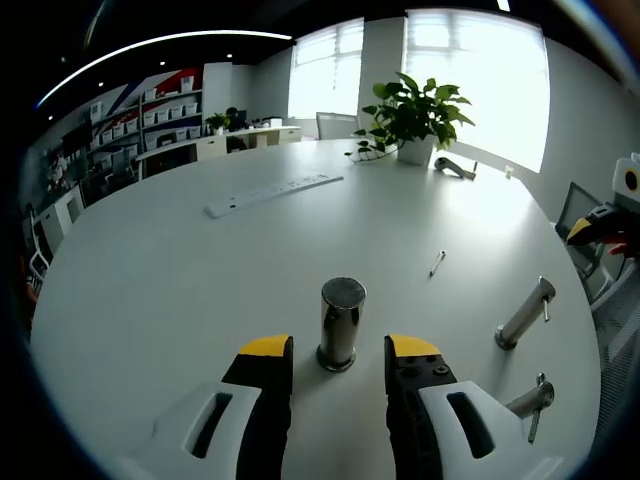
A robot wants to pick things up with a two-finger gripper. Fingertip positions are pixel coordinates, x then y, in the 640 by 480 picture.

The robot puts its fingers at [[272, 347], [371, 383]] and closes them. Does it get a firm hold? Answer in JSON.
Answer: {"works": false, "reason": "slips"}

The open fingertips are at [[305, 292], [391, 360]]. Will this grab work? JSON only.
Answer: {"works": true}

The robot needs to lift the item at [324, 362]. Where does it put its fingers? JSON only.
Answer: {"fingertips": [[298, 313], [378, 348]]}

